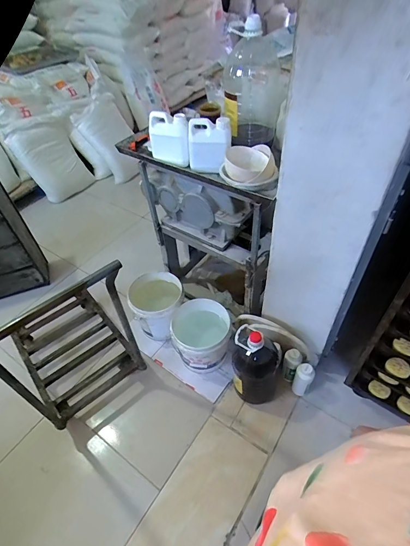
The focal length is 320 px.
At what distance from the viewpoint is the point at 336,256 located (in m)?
1.031

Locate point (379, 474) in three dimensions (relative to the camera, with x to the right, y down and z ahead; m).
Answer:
(0.140, 0.162, 0.258)

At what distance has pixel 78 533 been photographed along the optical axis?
115.6 cm

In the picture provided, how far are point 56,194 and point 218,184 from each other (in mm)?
1857

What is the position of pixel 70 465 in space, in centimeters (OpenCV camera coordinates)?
(-54.5, 78.0, 130.3)

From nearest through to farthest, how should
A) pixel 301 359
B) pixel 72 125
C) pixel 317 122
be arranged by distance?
pixel 317 122
pixel 301 359
pixel 72 125

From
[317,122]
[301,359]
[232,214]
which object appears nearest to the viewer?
[317,122]

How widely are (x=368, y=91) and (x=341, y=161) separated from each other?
20.2cm

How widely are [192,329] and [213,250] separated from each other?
0.485 metres

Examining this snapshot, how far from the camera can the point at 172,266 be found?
163.7 cm

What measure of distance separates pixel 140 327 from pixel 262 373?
677mm

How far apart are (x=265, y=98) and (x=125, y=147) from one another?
54.9cm

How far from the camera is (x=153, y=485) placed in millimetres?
1220

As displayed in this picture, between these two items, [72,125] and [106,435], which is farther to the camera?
[72,125]

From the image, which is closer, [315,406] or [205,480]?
[205,480]

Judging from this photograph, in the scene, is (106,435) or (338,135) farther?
(106,435)

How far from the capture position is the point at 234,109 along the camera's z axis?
3.427 ft

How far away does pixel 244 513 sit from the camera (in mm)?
1142

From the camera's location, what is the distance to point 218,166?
1072 millimetres

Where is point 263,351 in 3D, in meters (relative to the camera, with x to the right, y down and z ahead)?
(0.222, 0.301, 1.228)

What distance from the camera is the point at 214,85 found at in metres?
1.304

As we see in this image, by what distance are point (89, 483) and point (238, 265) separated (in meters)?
1.042

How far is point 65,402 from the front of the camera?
4.302ft
